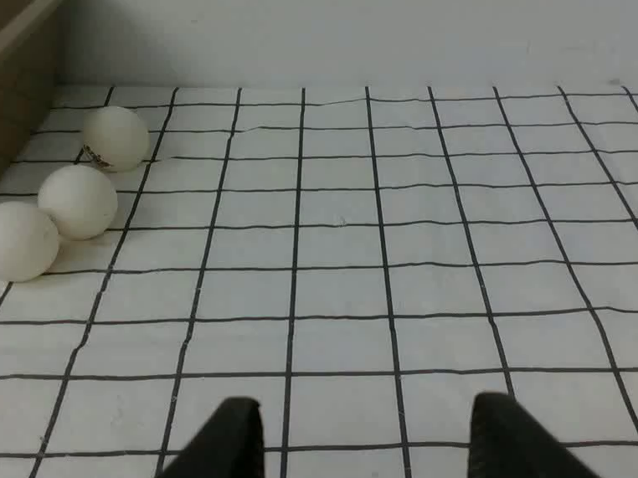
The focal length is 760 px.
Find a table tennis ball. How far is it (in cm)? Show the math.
Position in the image: (114, 126)
Endpoints: (84, 138), (149, 138)
Size in pixels = 149 - 84 = 65 px
Real size ~ 3.9 cm
Depth = focal length * real size / size in pixels = 760 * 3.9 / 65 = 45.6 cm
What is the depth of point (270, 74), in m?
0.59
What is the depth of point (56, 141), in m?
0.52
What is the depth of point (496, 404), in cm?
11.0
